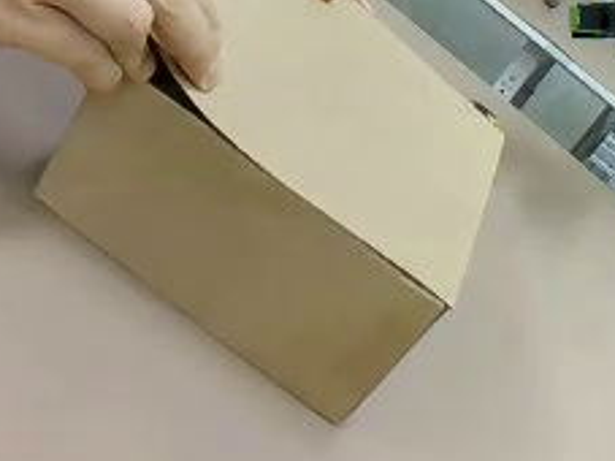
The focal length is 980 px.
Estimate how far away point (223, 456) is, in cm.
39.0
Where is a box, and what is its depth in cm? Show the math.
Position in the image: (296, 204)
Opposite edges: (165, 77), (453, 299)
Apparent size = √((453 − 165)² + (299 − 77)²) = 364 px
Physical size ≈ 15.4 cm
Depth = focal length × physical size / apparent size = 980 × 15.4 / 364 = 41.5 cm
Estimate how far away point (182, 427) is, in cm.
39.0
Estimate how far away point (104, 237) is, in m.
0.44
